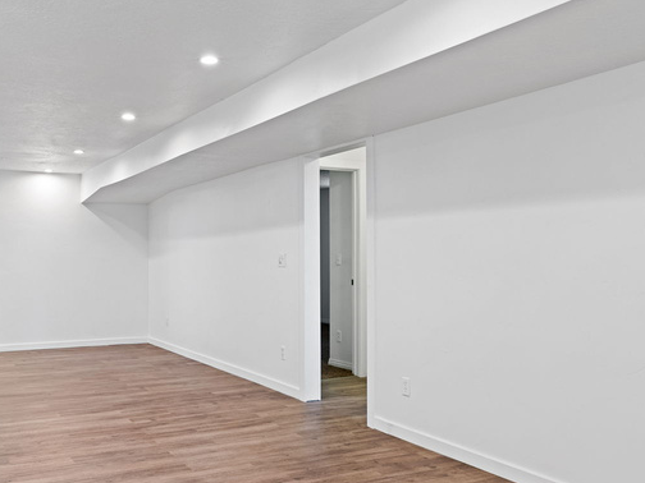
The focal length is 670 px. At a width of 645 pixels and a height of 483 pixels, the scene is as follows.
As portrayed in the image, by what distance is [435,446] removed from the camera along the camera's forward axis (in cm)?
444

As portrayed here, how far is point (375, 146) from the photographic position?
5028 millimetres

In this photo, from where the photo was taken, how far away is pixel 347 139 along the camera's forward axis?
17.1 ft

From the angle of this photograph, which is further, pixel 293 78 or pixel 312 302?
pixel 312 302

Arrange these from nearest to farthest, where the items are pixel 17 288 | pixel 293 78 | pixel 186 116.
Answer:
pixel 293 78 → pixel 186 116 → pixel 17 288

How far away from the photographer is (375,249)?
501cm

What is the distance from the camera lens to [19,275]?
8712 mm

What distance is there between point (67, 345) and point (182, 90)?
18.2 feet

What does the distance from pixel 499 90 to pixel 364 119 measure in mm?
945

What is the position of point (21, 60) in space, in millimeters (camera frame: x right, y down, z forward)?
(-1839, -1104, 3913)

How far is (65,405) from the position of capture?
5.48m

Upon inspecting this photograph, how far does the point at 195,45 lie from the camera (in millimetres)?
3742

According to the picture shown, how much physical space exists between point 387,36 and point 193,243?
5.26m

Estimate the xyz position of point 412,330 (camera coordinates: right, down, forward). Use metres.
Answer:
(0.59, 0.61, 4.67)

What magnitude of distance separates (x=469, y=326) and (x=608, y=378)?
3.11ft

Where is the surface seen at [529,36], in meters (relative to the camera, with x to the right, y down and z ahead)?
(0.82, -0.83, 2.87)

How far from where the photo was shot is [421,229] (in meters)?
4.62

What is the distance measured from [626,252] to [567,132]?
2.28ft

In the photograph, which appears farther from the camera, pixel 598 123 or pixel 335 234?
pixel 335 234

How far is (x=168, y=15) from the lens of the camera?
3289 mm

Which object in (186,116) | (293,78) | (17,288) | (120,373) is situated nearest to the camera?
(293,78)

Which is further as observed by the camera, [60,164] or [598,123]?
[60,164]

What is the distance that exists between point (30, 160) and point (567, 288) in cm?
641
